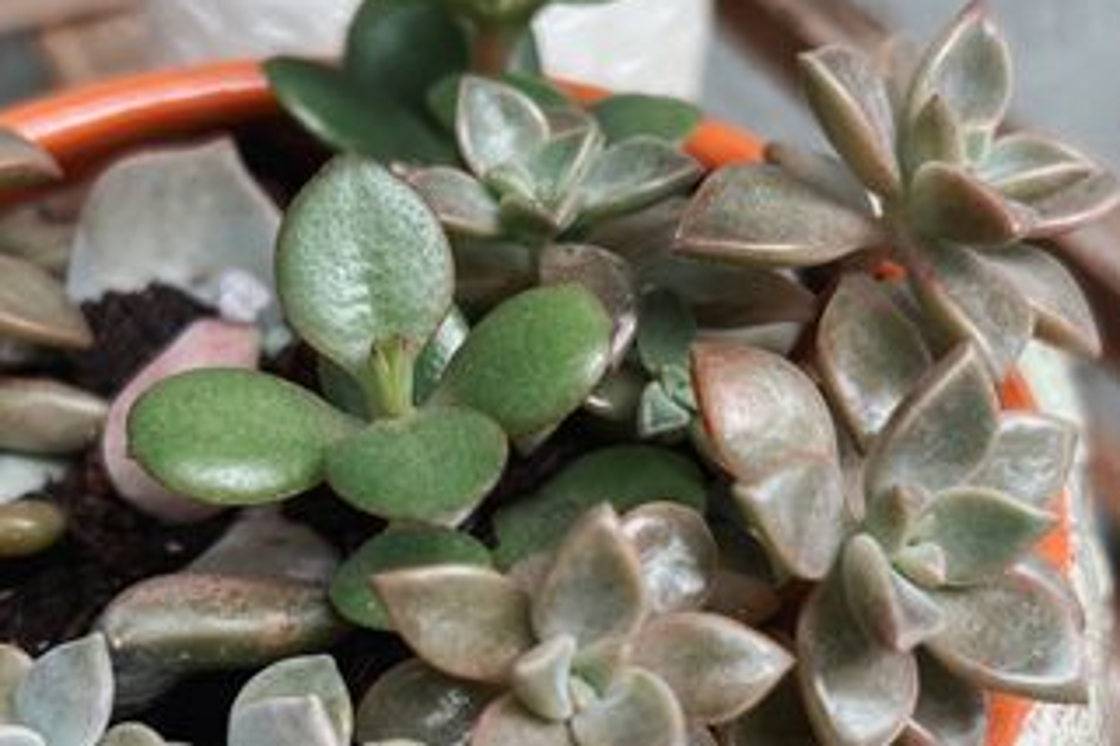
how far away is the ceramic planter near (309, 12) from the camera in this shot Approximately 61 cm.
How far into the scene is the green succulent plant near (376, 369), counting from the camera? Approximately 44 cm.
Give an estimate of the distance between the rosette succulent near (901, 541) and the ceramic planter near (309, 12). Approximately 22 cm.
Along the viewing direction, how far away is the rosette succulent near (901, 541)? Approximately 43 cm.
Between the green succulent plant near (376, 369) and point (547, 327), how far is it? Approximately 3 cm.
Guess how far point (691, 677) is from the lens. Approximately 42 cm.
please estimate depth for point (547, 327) Approximately 43 cm.
